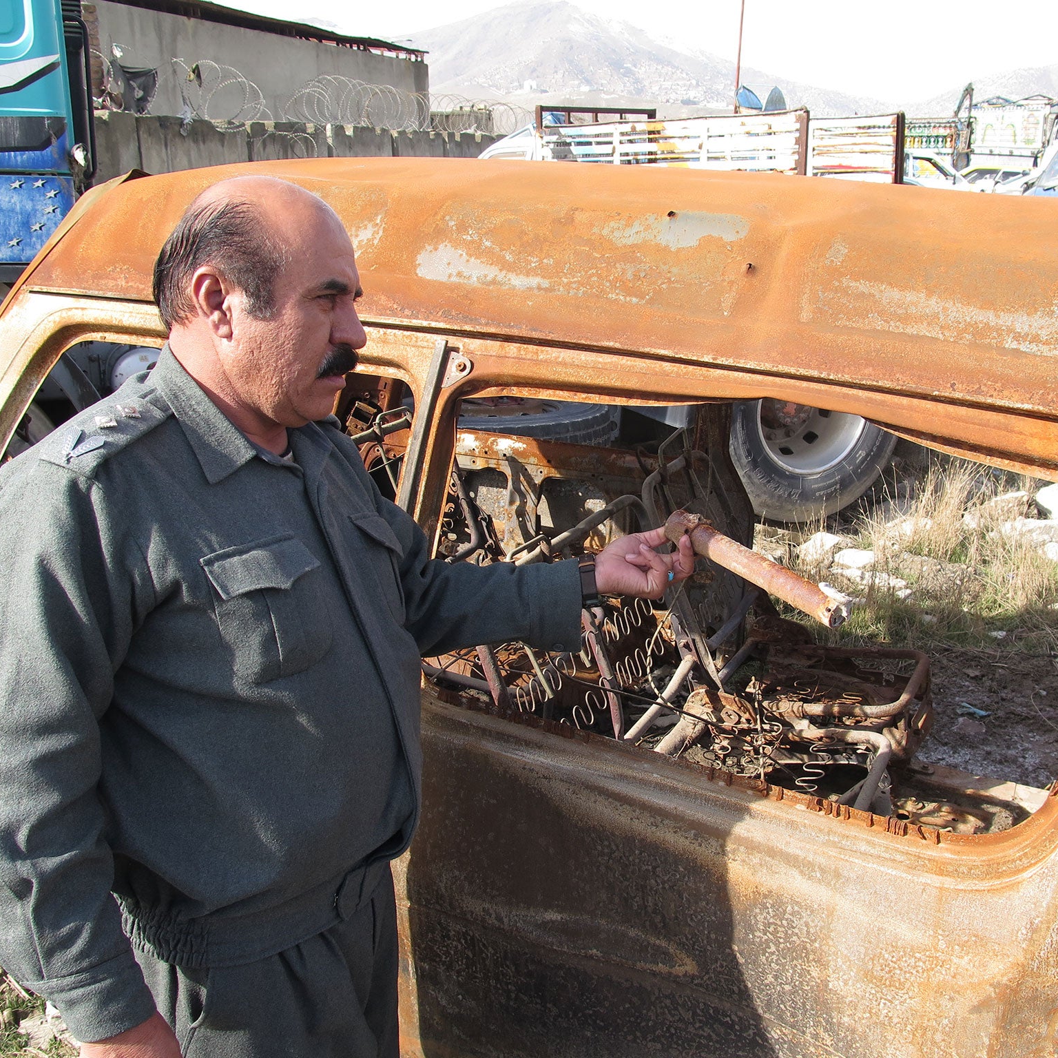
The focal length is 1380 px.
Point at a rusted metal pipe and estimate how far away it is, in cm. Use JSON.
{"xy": [755, 567], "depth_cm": 178.5}
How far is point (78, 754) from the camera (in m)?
1.557
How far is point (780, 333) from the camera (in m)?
1.737
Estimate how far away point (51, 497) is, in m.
1.555
